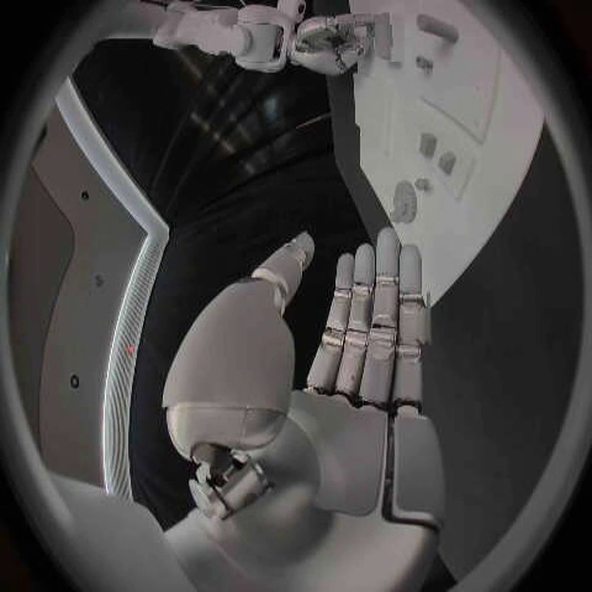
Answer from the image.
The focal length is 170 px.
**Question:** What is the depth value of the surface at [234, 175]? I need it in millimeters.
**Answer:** 1168 millimeters

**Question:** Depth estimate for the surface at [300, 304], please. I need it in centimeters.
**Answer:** 71.5 centimeters

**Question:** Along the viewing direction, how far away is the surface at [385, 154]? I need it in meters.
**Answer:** 0.243 meters

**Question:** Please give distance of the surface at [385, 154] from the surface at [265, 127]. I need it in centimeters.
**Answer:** 100.8 centimeters

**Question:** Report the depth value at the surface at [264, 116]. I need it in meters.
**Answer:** 0.815 meters

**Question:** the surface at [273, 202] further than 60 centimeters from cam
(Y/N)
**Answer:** Y

